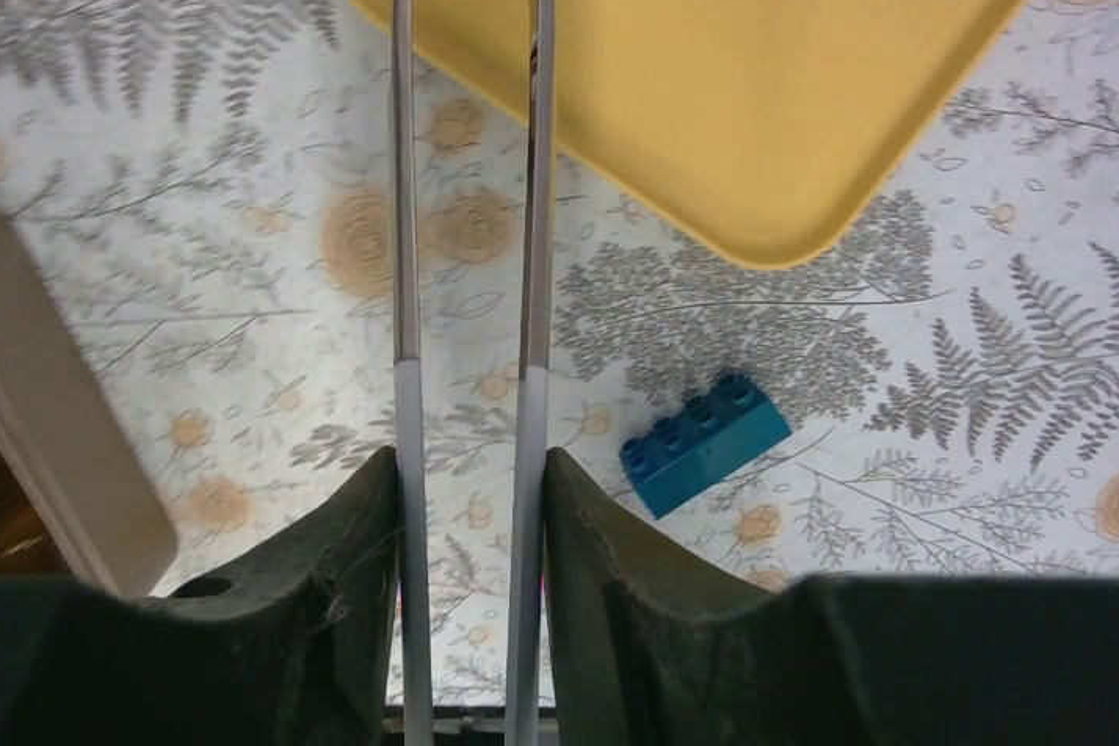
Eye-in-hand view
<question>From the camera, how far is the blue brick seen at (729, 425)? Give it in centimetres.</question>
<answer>It's roughly 26.3 centimetres from the lens.</answer>
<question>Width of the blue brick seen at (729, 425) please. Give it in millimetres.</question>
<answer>It's about 32 millimetres across.</answer>
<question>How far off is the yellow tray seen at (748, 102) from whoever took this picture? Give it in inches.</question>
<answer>9.9 inches, roughly.</answer>
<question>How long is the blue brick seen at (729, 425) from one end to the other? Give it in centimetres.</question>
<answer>It comes to about 6.1 centimetres.</answer>
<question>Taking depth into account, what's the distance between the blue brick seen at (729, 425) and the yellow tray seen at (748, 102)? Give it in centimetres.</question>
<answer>Just about 12.2 centimetres.</answer>
